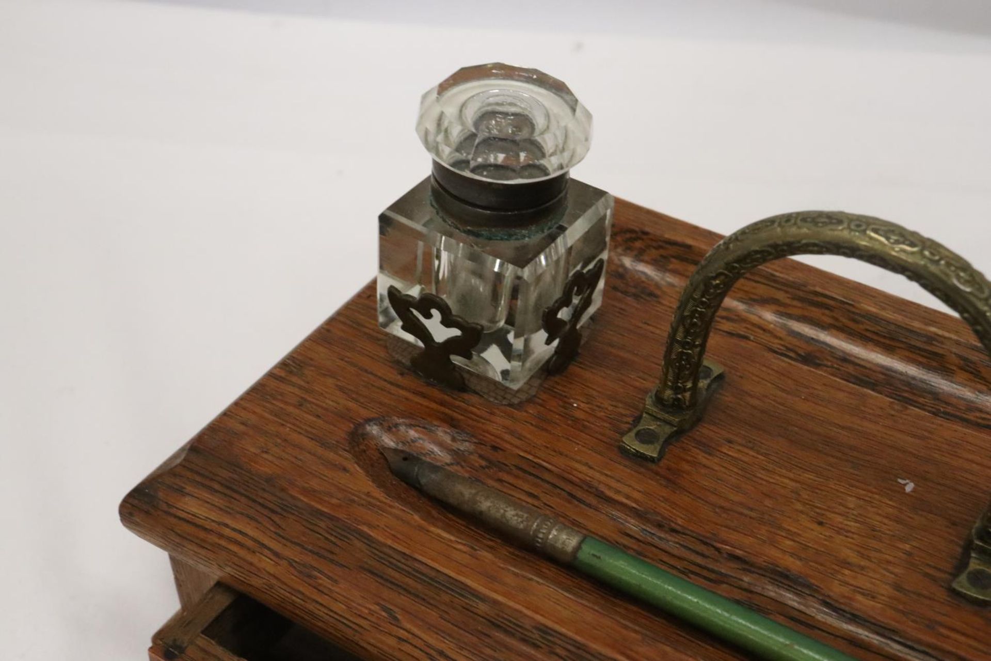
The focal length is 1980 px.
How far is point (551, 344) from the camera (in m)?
0.461
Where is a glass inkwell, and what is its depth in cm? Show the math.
Position in the image: (494, 236)
Edges: (476, 391), (514, 66)
Size in pixels = √((514 − 476)² + (391 − 66)²) = 327 px
Physical size ≈ 7.4 cm
Distance from the camera = focal length × physical size / size in pixels = 1980 × 7.4 / 327 = 44.8 cm
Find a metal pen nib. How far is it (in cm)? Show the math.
Position in the image: (486, 505)
Edges: (382, 452), (576, 551)
Size in pixels = √((576 − 382)² + (551 − 452)²) = 218 px
Physical size ≈ 4.7 cm
Distance from the camera = focal length × physical size / size in pixels = 1980 × 4.7 / 218 = 42.7 cm
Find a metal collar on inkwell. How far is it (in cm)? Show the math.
Position in the image: (495, 199)
Edges: (431, 195), (563, 203)
Size in pixels = √((563 − 431)² + (203 − 195)²) = 132 px
Physical size ≈ 2.9 cm
Distance from the camera = focal length × physical size / size in pixels = 1980 × 2.9 / 132 = 43.5 cm
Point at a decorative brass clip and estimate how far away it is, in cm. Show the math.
Position in the image: (433, 348)
Edges: (395, 286), (464, 387)
Size in pixels = √((464 − 395)² + (387 − 286)²) = 122 px
Physical size ≈ 2.8 cm
Distance from the camera = focal length × physical size / size in pixels = 1980 × 2.8 / 122 = 45.4 cm
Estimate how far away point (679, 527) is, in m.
0.433
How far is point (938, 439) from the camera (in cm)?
45.6
